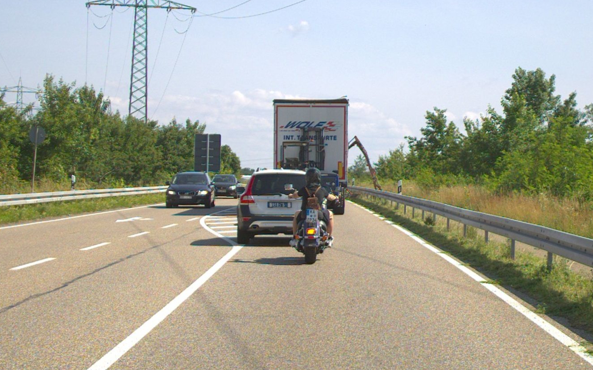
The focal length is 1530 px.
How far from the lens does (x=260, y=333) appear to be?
14251 millimetres

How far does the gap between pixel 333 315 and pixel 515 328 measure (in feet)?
6.86

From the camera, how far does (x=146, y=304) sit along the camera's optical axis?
1717 centimetres

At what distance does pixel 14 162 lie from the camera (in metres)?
69.2

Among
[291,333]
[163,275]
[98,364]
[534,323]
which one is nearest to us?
[98,364]

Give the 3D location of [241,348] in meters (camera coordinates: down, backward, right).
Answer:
(1.39, -13.06, -0.47)

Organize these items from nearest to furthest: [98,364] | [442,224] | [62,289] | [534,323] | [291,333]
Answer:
[98,364] < [291,333] < [534,323] < [62,289] < [442,224]

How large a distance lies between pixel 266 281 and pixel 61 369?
9577 mm

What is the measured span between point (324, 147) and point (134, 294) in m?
34.5

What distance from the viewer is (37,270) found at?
892 inches

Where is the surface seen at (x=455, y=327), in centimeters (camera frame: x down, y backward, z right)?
(139, -1493, 156)

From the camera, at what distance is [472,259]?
86.4ft

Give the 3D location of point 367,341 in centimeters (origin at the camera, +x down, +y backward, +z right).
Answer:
(140, -1372, 64)

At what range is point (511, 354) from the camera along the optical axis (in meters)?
12.8

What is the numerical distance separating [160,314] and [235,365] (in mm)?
4181

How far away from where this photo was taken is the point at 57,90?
3048 inches

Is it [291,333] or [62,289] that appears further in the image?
[62,289]

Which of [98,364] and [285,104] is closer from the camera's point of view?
[98,364]

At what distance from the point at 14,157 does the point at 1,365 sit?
191 ft

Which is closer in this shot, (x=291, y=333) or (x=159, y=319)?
(x=291, y=333)

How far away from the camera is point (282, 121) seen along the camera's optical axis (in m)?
52.6

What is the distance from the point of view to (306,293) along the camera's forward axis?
18.9m

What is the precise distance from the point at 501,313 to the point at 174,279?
6.01m
